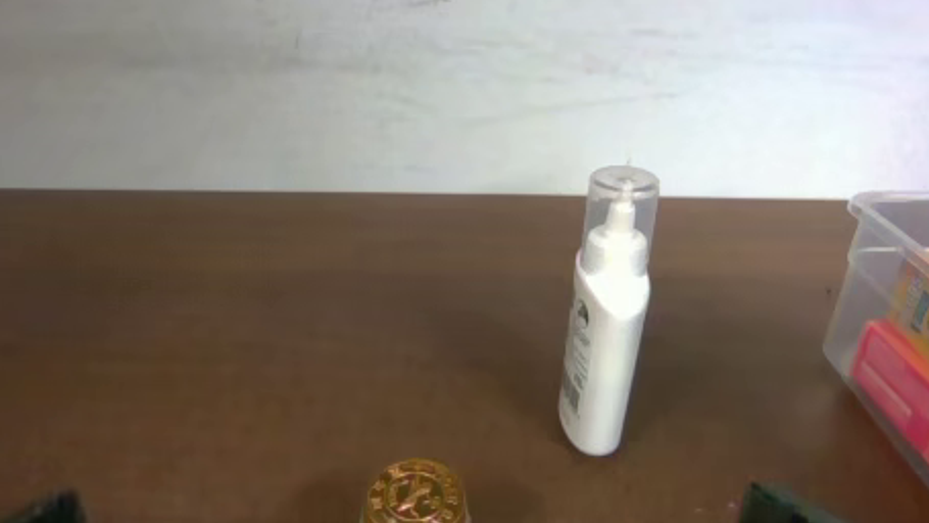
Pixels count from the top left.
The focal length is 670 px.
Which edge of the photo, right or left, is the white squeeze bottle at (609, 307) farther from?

left

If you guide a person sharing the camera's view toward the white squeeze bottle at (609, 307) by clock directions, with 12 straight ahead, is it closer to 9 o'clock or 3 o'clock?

3 o'clock

